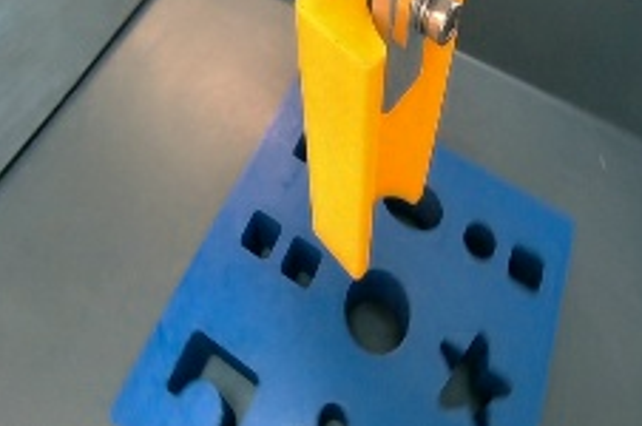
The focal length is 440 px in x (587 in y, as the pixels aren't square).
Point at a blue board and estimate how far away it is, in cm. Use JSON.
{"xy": [271, 379], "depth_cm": 27.0}
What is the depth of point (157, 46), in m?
0.444
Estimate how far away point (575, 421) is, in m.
0.308
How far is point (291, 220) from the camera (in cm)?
31.4
